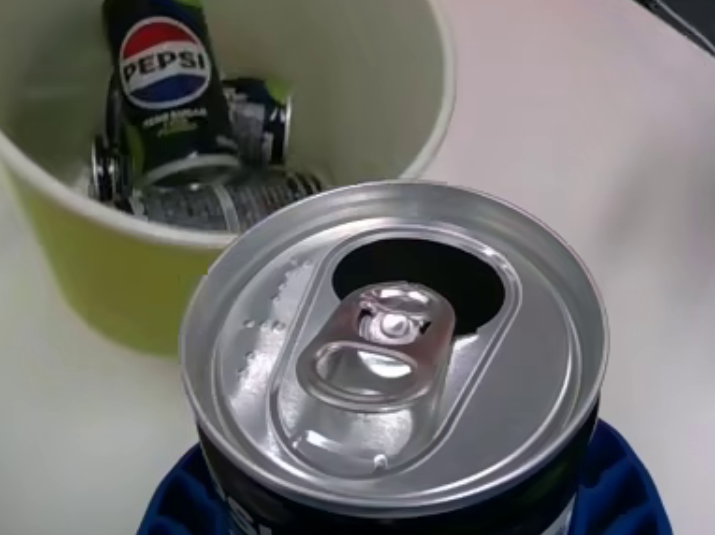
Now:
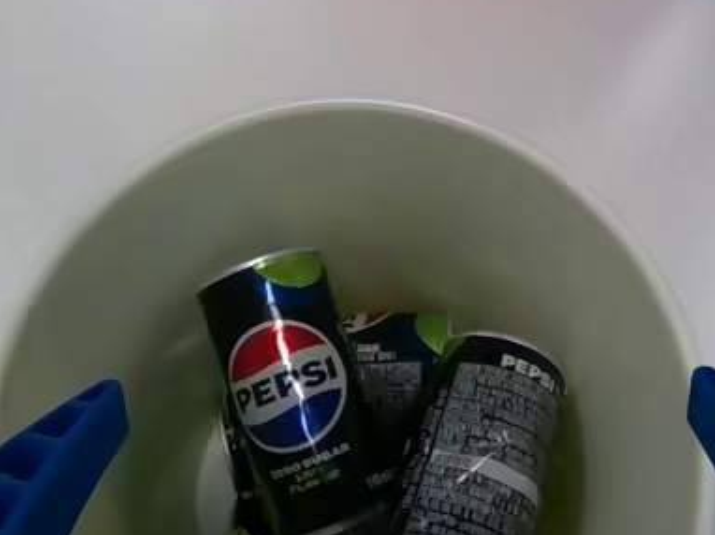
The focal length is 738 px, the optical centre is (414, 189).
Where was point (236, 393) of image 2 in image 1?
[124, 69]
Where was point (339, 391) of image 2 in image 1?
[204, 78]
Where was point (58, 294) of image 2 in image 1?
out of view
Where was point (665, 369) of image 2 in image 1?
[434, 59]
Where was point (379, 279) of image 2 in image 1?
[245, 40]
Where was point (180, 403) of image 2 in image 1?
[66, 111]
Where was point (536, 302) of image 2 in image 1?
[360, 53]
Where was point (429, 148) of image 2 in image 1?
out of view
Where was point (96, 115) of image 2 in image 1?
out of view
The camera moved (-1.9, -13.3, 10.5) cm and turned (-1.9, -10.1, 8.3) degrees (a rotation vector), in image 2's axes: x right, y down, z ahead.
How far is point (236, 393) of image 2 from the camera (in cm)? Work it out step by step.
In image 1: (124, 69)
Lens distortion: small
With the camera's turn undone = (124, 69) rotated by (1.9, 10.1, -8.3) degrees = (249, 83)
Disparity in y = 83 - 393 = -310 px
Pixels from centre = 83 - 189 = -106 px
Depth = (focal length × move down - pixels from centre × move ahead) / disparity = (738 × (-13.3) - (-106) × 10.5) / (-310) = (-9815.4 - (-1113)) / (-310) = -8702.4 / (-310) = 28.1 cm
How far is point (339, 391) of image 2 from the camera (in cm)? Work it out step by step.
In image 1: (204, 78)
Lens distortion: small
With the camera's turn undone = (204, 78) rotated by (1.9, 10.1, -8.3) degrees = (323, 79)
Disparity in y = 79 - 391 = -312 px
Pixels from centre = 79 - 189 = -110 px
Depth = (focal length × move down - pixels from centre × move ahead) / disparity = (738 × (-13.3) - (-110) × 10.5) / (-312) = (-9815.4 - (-1155)) / (-312) = -8660.4 / (-312) = 27.8 cm
